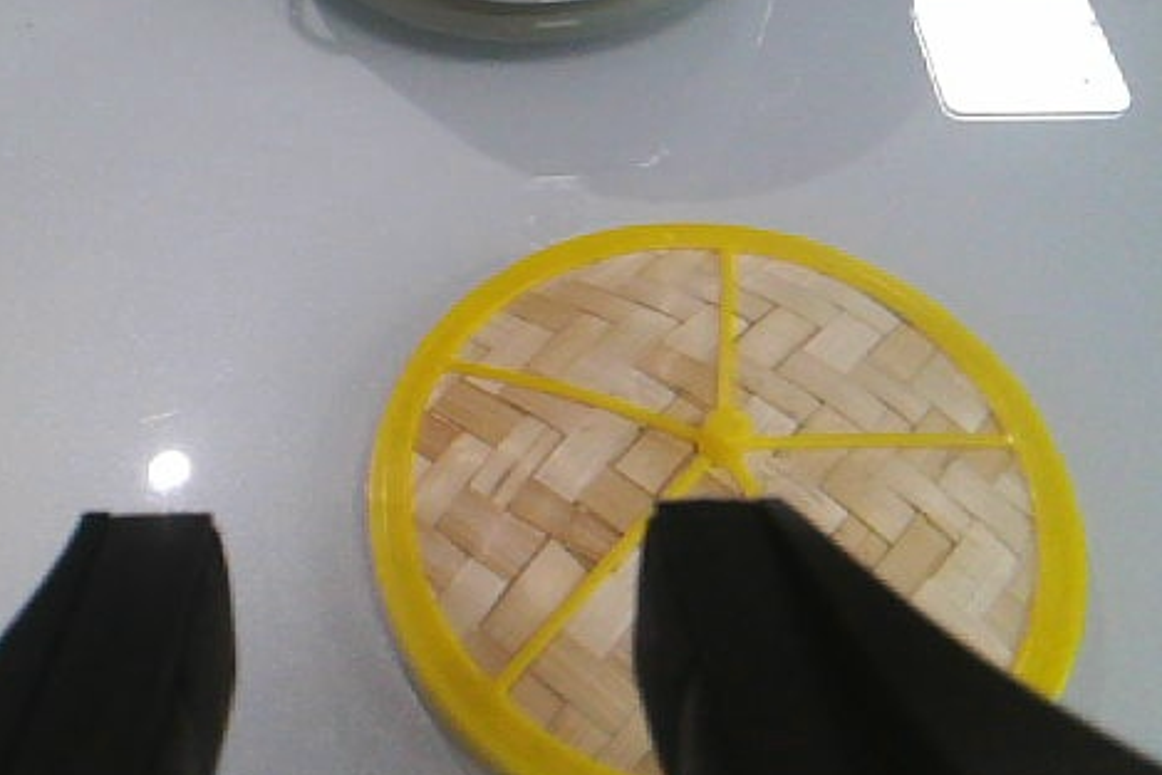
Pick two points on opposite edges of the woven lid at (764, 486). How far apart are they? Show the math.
Physical size ≈ 22.2 cm
Endpoints: (400, 641), (1014, 381)
Size in the image = sqrt((1014 - 400)^2 + (641 - 381)^2) = 667 px
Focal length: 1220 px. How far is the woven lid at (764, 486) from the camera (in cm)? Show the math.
Depth = focal length * physical size / size in the image = 1220 * 22.2 / 667 = 40.6 cm
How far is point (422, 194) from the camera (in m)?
0.504
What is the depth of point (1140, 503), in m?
0.404
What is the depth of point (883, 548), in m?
0.362
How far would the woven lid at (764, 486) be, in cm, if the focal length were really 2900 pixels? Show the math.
Depth = focal length * physical size / size in the image = 2900 * 22.2 / 667 = 96.5 cm
